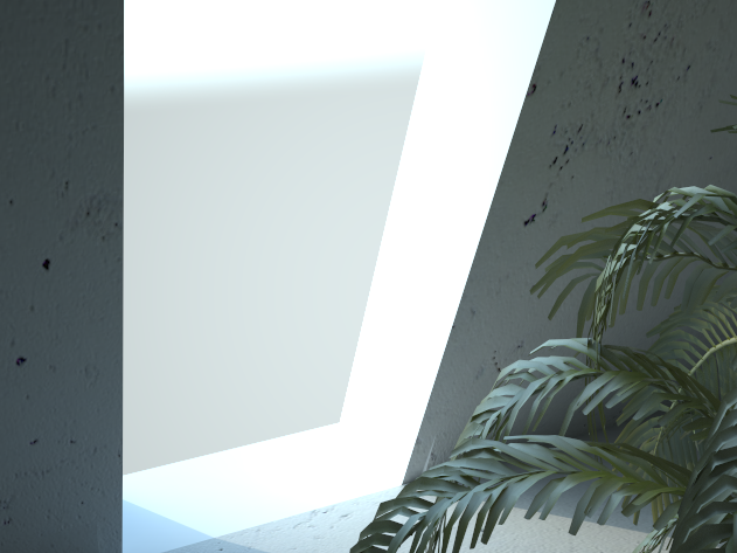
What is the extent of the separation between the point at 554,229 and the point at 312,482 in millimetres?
916

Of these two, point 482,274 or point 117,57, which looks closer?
point 117,57

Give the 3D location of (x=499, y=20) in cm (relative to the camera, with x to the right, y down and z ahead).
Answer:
(22, -43, 176)

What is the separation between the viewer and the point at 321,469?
256cm

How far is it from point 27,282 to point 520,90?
2.76ft

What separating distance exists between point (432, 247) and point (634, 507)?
1256mm

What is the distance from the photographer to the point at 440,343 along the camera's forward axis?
2.16 metres

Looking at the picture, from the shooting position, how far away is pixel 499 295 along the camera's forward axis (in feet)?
6.86

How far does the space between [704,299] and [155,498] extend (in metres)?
1.61

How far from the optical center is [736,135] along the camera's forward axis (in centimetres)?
204

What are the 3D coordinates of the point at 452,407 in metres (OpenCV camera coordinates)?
(0.19, 0.30, 2.32)

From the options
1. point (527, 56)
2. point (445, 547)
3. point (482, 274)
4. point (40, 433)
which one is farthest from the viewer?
point (482, 274)

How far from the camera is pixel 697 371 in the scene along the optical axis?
1387mm

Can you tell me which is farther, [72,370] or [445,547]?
[72,370]

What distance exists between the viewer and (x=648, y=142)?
76.4 inches

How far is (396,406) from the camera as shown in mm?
2427

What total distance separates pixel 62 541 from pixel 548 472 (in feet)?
4.65

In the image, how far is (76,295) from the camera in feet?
5.35

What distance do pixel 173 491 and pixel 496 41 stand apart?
1.35 meters

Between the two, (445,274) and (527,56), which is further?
(445,274)

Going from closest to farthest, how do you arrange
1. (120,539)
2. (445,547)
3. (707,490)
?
(707,490) < (445,547) < (120,539)

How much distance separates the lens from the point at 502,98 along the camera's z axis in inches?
70.3

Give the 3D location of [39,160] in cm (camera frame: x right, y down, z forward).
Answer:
(-45, -16, 143)
